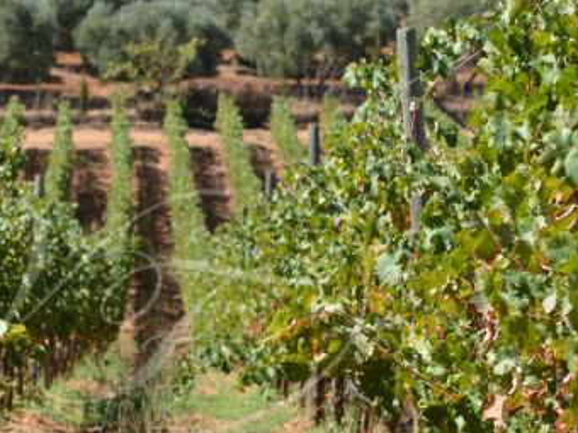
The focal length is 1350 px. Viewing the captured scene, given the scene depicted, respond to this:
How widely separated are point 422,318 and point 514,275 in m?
2.06

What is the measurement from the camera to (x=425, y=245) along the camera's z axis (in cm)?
662

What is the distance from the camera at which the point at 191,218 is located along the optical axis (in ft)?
130

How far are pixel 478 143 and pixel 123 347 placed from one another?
94.4 feet

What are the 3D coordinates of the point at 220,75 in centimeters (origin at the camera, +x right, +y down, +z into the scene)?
(-321, -653, 6291)

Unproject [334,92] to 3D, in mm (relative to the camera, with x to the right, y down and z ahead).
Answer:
(1923, -5443, 60380)

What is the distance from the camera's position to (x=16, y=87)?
57.1 metres

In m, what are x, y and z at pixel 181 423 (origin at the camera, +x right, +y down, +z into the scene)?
(-1.32, 2.56, 16.53)

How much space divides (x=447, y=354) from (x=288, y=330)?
1.50 meters

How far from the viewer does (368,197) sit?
9.72 metres

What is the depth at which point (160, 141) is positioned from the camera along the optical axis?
5097 cm

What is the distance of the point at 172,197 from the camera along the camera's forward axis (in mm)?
43614

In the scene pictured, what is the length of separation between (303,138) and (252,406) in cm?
2851

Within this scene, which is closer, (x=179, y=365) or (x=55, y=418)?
(x=55, y=418)

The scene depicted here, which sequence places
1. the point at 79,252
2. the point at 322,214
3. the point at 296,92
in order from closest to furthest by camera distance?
the point at 322,214 < the point at 79,252 < the point at 296,92

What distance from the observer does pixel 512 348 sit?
522 centimetres

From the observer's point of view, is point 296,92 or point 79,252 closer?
point 79,252

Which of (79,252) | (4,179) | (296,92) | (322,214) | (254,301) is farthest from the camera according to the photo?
(296,92)

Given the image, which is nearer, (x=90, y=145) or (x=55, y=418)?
(x=55, y=418)

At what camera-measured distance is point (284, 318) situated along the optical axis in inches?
313

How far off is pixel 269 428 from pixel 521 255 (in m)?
12.4

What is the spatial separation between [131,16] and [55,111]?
9.39 m

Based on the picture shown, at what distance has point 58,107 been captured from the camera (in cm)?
5393
